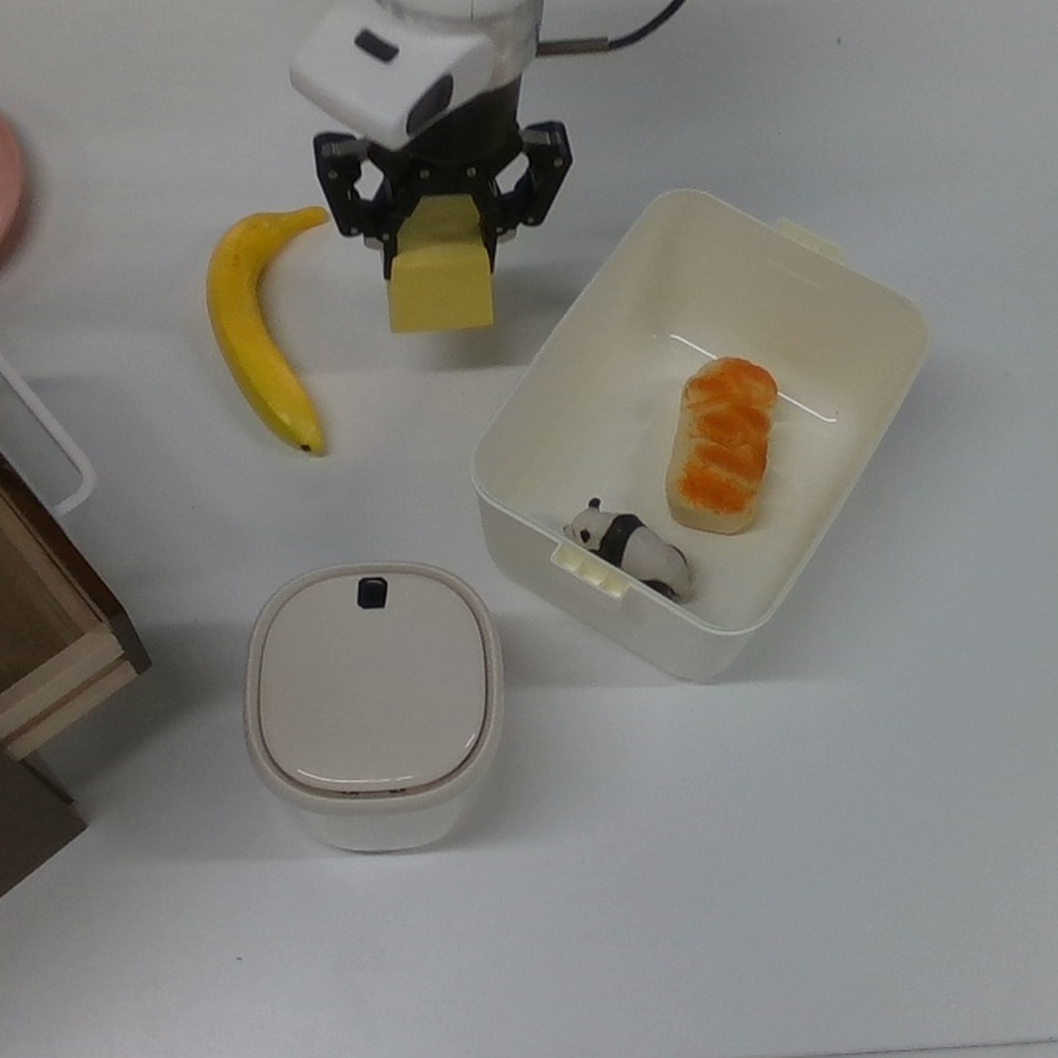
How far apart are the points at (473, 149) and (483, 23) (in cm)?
8.8
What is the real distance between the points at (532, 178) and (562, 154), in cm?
3.2
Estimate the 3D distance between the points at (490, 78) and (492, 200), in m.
0.116
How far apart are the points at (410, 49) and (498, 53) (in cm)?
4.6
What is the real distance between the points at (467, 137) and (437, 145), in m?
0.016
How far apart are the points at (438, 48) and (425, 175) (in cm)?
12.2
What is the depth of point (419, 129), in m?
0.709
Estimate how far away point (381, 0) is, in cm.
64.9
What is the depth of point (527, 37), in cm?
67.3
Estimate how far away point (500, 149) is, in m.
0.762
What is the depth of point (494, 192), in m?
0.781
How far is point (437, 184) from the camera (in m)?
0.778
